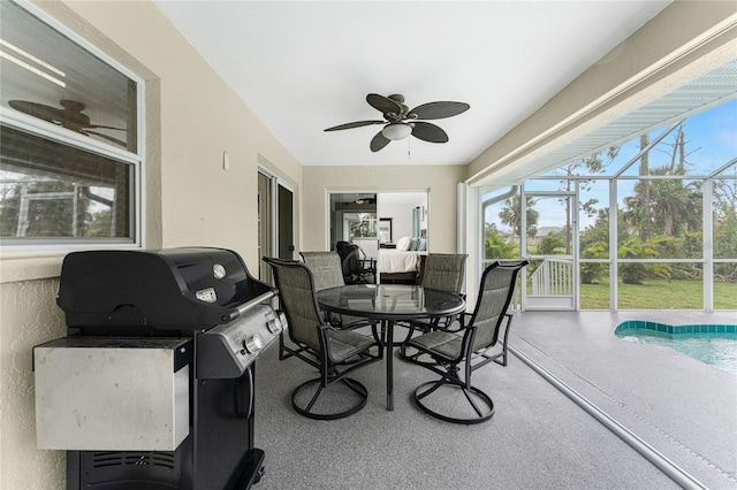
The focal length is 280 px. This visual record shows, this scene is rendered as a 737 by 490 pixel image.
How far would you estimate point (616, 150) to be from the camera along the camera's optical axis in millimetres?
4965

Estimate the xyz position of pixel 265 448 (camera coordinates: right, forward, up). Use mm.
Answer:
(-591, 1588, -1166)

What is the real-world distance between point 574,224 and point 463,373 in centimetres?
387

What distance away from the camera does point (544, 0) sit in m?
1.52

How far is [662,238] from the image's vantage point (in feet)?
16.5

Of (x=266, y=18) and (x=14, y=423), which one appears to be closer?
(x=14, y=423)

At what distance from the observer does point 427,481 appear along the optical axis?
4.51ft

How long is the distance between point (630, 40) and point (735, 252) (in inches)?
213

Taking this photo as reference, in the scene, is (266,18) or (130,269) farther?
(266,18)

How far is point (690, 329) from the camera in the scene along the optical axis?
158 inches

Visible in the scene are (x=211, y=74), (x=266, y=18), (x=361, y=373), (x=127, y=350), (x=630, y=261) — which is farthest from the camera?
(x=630, y=261)

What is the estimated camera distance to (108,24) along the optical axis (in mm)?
1287

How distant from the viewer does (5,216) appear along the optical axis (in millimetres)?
998

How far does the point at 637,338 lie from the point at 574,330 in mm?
1002

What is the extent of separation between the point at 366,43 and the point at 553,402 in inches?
114

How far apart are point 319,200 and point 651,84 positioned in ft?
13.7

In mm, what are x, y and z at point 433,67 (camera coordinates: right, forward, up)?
(498, 2121, 1363)

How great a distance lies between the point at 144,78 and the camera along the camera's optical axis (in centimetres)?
158

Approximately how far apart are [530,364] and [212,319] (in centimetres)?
287

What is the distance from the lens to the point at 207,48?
191 cm

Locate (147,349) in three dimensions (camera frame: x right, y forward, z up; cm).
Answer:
(-67, 84, -31)

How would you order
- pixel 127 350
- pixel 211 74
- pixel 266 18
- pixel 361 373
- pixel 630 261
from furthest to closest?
pixel 630 261 > pixel 361 373 > pixel 211 74 > pixel 266 18 > pixel 127 350

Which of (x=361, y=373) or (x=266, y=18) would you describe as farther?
(x=361, y=373)
